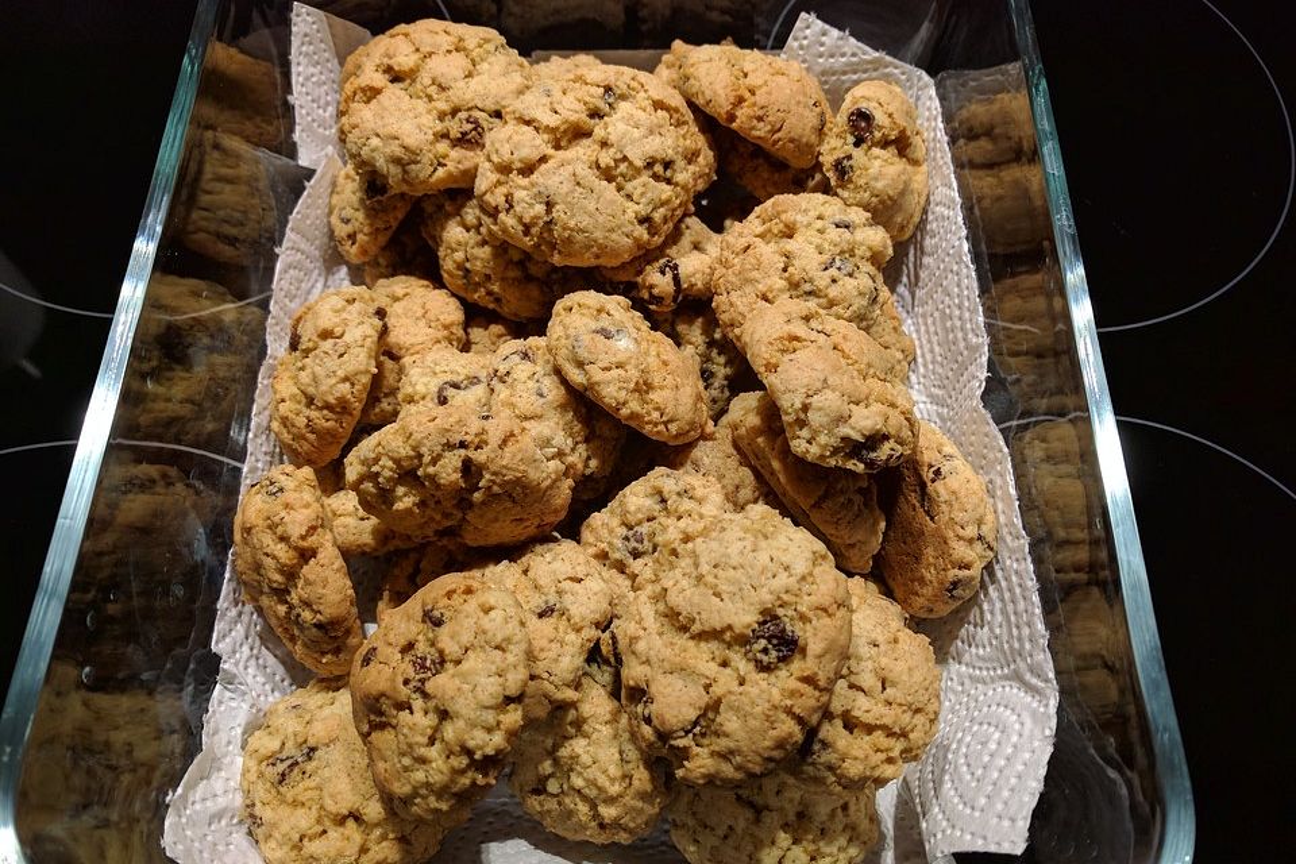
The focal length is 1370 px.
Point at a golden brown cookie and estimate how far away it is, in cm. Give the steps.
Pixel: (443, 695)
Opposite edges: (413, 817), (470, 574)
Apparent span = √((470 - 413)² + (817 - 574)²) = 250 px
Actual span ≈ 5.6 cm
Distance = focal length × actual span / apparent span = 1370 × 5.6 / 250 = 30.7 cm
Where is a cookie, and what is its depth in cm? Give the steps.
Pixel: (732, 644)
Opposite edges: (689, 782), (770, 509)
Apparent span = √((770 - 689)² + (782 - 509)²) = 285 px
Actual span ≈ 6.3 cm
Distance = focal length × actual span / apparent span = 1370 × 6.3 / 285 = 30.3 cm
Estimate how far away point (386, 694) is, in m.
0.309
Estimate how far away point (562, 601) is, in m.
0.326
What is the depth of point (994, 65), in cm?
39.6
